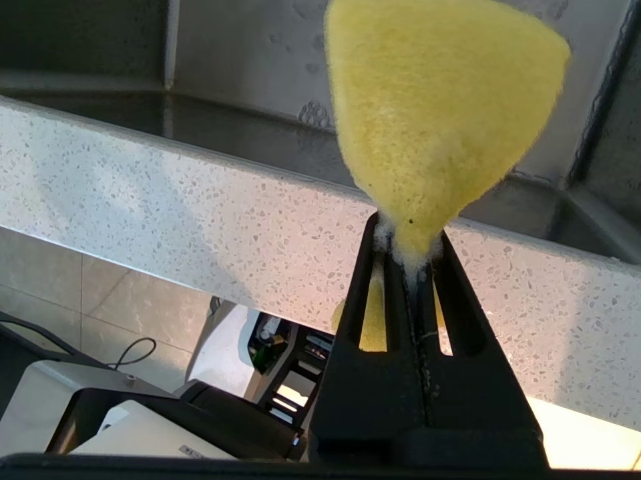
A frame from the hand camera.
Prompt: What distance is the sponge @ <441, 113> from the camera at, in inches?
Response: I'd estimate 3.7 in.

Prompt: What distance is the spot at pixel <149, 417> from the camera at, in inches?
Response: I'd estimate 16.7 in.

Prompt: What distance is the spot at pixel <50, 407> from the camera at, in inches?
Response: I'd estimate 16.4 in.

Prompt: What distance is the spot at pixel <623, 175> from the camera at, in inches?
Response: I'd estimate 12.4 in.

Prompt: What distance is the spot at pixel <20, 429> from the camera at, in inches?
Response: I'd estimate 16.6 in.

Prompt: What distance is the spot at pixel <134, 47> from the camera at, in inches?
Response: I'd estimate 18.8 in.

